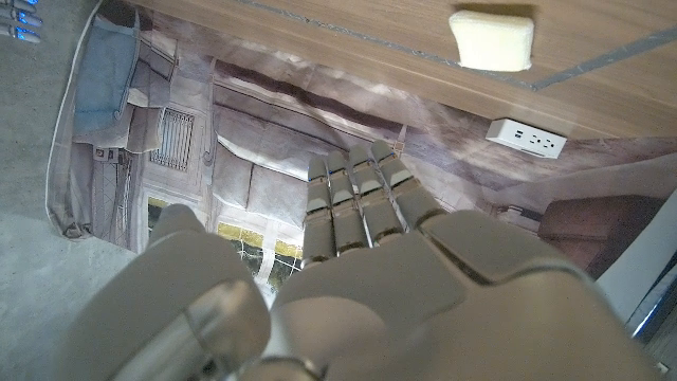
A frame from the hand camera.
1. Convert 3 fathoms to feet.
18 feet
2. What is the distance between the camera and the surface at (533, 147)? Reply in plain English.
The depth of the surface at (533, 147) is 54.5 centimeters.
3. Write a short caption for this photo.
Robot hand over a printed fabric by a wooden surface
4. Give me the depth of the surface at (259, 235). Reply in plain English.
Seen from the camera, the surface at (259, 235) lies at a depth of 76.4 centimeters.
5. The power strip at (525, 137) — depth? Reply in plain English.
The distance from the camera to the power strip at (525, 137) is 54.0 centimeters.
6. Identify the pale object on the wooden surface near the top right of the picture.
It is a pale yellow, rounded rectangular block that looks like a sponge.
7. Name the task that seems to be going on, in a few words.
Possibly reaching toward a printed fabric
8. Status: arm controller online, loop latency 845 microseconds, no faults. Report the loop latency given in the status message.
The loop latency is 845 microseconds.
9. How far is the surface at (428, 182) from me, looking through this camera? Reply in plain English.
From the lens, the surface at (428, 182) is about 66.2 centimeters away.
